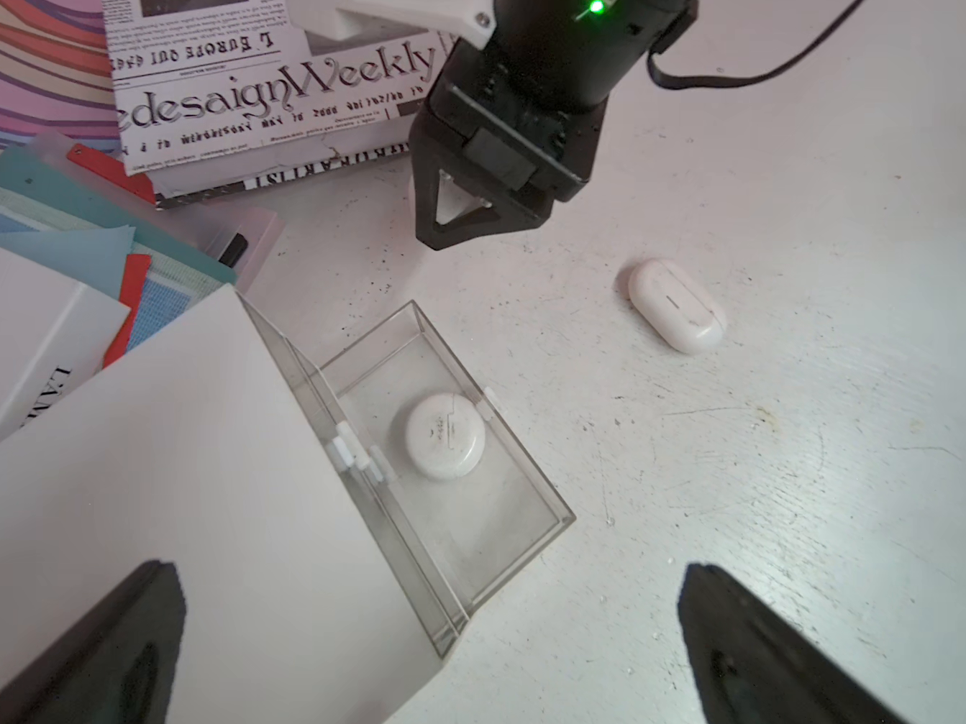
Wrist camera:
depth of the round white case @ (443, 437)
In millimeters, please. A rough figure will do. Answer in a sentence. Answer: I'd estimate 292 mm.
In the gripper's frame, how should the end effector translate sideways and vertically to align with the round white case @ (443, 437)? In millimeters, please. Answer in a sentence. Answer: Go 5 mm left and 104 mm down.
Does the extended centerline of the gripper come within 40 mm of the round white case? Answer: Nope.
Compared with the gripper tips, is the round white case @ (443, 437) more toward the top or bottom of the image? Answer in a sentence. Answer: The round white case @ (443, 437) is nearer the top of the image than the gripper tips.
